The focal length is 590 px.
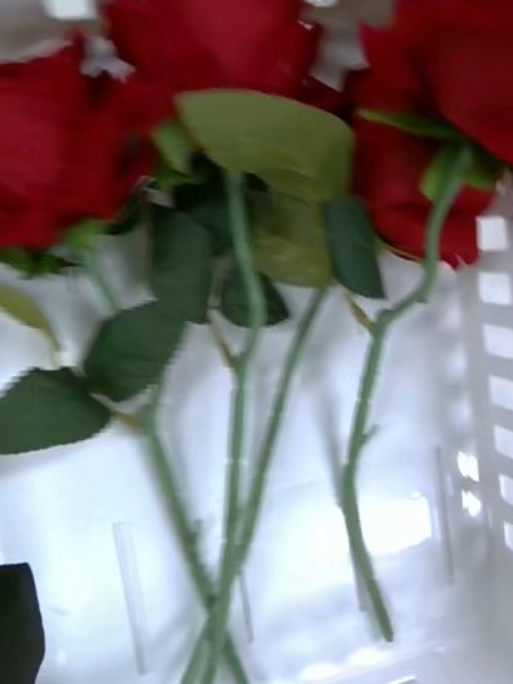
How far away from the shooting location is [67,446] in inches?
10.08

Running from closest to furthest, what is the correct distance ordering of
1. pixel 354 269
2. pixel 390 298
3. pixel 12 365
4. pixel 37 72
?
pixel 37 72
pixel 354 269
pixel 12 365
pixel 390 298

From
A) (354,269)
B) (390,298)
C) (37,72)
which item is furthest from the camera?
(390,298)

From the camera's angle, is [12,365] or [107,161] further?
[12,365]

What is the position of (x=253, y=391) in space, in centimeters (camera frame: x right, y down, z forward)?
(-0.1, 2.2, 27.2)

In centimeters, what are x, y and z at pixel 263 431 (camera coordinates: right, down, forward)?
(0.4, 4.1, 27.5)

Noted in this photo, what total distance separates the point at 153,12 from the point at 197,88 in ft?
0.083

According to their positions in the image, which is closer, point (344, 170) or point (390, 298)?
point (344, 170)

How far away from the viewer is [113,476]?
0.262 m

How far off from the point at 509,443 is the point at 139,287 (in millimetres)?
188

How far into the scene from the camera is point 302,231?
0.707ft

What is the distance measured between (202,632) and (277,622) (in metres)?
0.037

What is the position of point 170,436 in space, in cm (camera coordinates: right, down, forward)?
(-3.8, 4.1, 26.6)

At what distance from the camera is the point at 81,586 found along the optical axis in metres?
0.266

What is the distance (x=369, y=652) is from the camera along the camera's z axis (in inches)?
11.78

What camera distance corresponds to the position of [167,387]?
0.856 ft

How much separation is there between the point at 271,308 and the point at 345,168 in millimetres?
73

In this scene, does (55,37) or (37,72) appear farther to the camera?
(55,37)

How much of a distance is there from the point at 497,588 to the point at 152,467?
0.186 m

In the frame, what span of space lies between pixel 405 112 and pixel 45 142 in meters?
0.113

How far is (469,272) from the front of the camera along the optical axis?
0.275 m

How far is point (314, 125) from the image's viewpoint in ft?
0.590

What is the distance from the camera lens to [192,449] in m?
0.269
